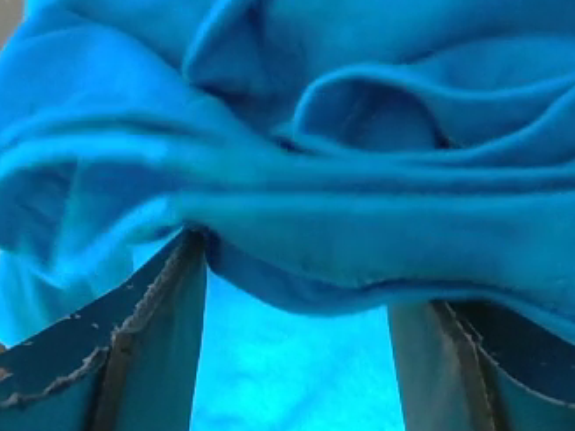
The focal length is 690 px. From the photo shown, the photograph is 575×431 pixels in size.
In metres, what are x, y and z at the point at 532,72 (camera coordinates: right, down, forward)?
(0.043, -0.025, 0.118)

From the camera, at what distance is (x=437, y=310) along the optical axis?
10.1 centimetres

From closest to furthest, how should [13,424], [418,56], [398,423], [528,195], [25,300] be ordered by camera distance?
[13,424], [528,195], [418,56], [398,423], [25,300]

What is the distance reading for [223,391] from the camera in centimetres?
19.9

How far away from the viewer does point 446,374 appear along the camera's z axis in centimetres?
9.3

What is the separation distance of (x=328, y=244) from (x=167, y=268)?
28mm

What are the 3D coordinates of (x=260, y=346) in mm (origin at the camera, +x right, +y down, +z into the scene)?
(-7, 34, 183)

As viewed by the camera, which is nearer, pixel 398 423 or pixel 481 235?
pixel 481 235

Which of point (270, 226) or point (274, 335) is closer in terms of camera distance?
point (270, 226)

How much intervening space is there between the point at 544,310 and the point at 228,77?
7.7 centimetres

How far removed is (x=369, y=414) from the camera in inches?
6.89

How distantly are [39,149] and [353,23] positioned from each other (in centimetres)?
7.5

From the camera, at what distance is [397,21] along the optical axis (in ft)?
0.411

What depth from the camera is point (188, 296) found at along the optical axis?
0.127 metres

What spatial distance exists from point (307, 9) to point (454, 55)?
31mm

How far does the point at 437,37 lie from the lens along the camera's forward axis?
0.124 meters

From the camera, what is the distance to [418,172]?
116 millimetres

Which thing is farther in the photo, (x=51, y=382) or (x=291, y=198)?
(x=291, y=198)

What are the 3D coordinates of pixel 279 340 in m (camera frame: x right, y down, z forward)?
(-0.002, 0.032, 0.179)

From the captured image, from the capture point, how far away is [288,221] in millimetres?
123

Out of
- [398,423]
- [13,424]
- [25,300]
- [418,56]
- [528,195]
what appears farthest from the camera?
[25,300]

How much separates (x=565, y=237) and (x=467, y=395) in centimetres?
3.6

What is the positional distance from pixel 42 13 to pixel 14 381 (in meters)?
0.115
